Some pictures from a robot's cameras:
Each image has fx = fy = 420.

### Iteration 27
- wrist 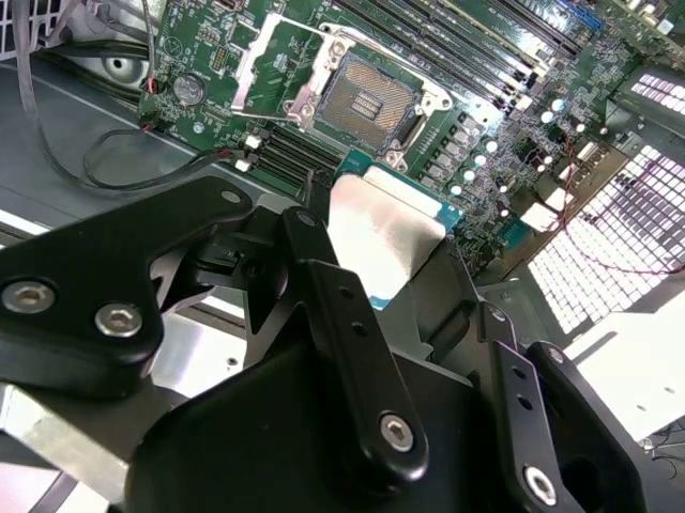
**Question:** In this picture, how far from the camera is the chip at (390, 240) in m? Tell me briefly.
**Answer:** Close to 0.151 m.


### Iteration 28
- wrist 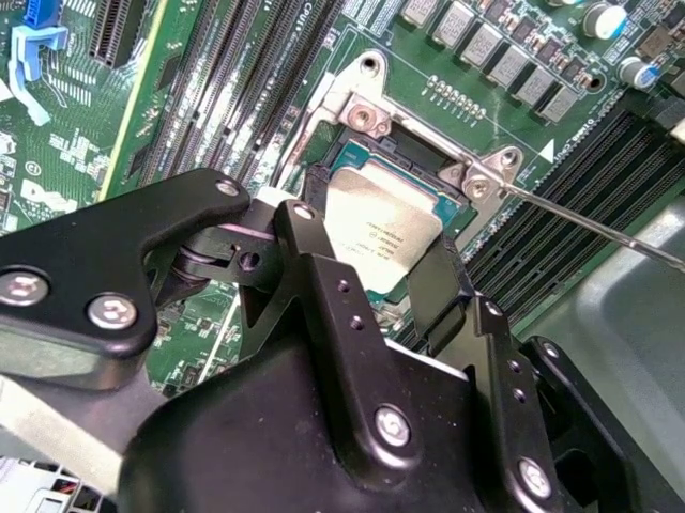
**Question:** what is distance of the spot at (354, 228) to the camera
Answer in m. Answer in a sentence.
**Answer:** I'd say 0.147 m.

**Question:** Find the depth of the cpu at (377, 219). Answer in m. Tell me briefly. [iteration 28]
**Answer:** About 0.144 m.

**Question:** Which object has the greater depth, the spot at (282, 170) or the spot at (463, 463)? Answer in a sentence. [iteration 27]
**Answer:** The spot at (282, 170) is the more distant one.

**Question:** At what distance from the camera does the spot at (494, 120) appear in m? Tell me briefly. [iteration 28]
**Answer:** Approximately 0.135 m.

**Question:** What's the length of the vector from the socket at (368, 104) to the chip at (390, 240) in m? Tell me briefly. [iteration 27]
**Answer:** roughly 0.176 m

